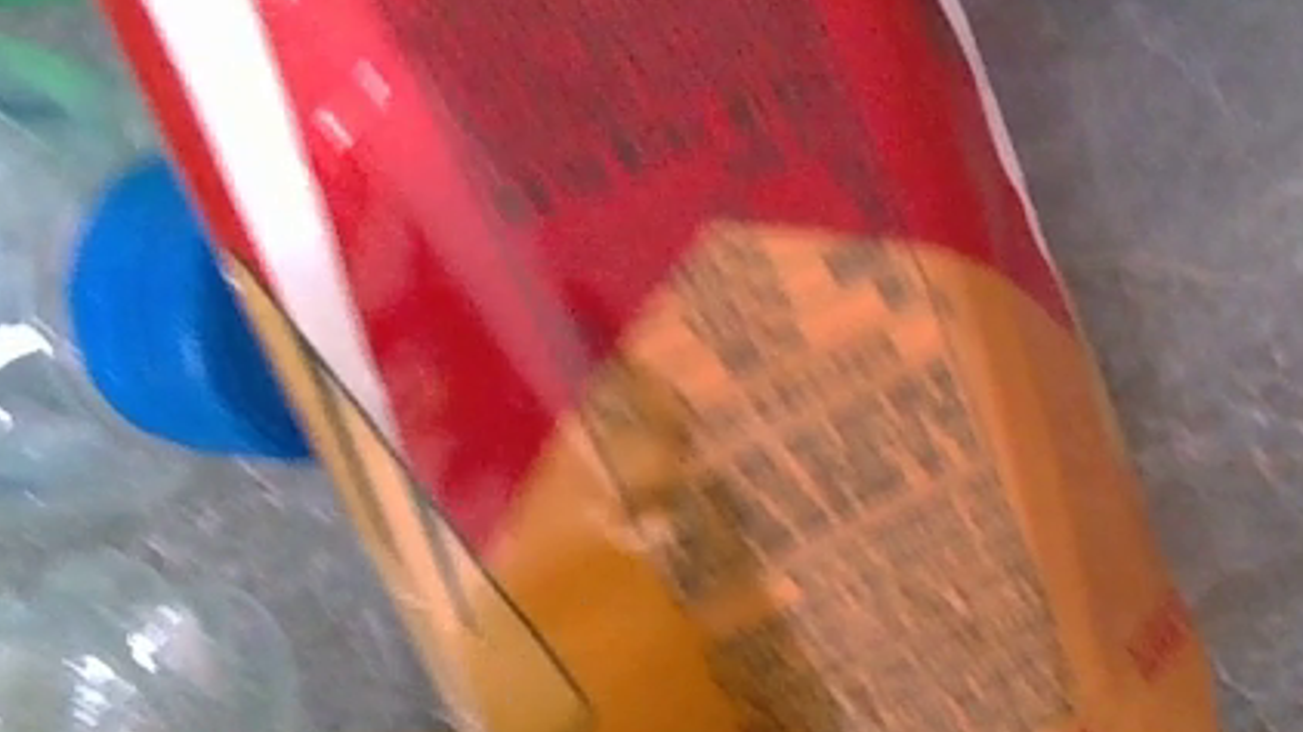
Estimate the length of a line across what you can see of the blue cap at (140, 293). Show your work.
Actual span ≈ 2.6 cm
Endpoints: (98, 206), (219, 453)
Apparent span = √((219 − 98)² + (453 − 206)²) = 275 px
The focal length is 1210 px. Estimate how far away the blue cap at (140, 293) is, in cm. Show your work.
Depth = focal length × actual span ÷ apparent span = 1210 × 2.6 ÷ 275 = 11.4 cm
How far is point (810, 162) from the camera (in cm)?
7.2
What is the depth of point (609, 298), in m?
0.07
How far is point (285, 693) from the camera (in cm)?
16.4
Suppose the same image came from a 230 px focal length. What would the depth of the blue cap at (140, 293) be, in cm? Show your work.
Depth = focal length × actual span ÷ apparent span = 230 × 2.6 ÷ 275 = 2.2 cm
